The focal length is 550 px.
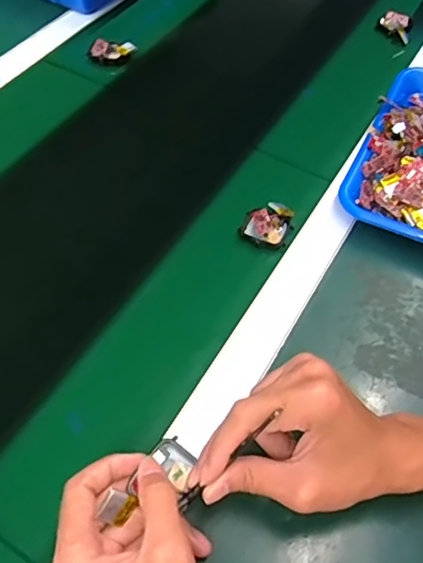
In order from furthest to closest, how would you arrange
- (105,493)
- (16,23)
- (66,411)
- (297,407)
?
1. (16,23)
2. (66,411)
3. (105,493)
4. (297,407)

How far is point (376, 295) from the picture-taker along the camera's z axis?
1.574ft

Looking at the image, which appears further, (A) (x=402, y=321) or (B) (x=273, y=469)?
(A) (x=402, y=321)

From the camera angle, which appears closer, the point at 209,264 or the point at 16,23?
the point at 209,264

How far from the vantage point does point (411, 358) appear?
0.448 m

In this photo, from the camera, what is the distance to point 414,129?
53.0cm

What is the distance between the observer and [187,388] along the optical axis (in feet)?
1.515

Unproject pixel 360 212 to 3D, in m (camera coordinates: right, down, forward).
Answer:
(0.139, -0.064, 0.497)

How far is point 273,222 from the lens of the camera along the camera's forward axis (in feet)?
1.690

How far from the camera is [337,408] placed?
1.056 feet

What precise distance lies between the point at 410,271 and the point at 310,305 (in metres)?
0.100

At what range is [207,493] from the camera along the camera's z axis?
0.349 metres

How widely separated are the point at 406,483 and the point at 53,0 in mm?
711

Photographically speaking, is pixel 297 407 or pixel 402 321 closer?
pixel 297 407

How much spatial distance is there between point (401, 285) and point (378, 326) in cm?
4.9

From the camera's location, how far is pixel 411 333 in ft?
1.508

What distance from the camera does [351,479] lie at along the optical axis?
0.333 metres

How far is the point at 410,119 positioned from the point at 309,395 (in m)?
0.362

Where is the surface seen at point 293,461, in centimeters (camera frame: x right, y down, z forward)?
(5.0, 10.8, 34.2)

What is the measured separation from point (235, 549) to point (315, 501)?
8.6cm

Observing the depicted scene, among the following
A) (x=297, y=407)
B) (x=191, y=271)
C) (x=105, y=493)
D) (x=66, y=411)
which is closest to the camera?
(x=297, y=407)

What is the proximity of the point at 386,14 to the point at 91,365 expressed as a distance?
57.6cm

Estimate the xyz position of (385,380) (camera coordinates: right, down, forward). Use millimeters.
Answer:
(140, 79, 439)
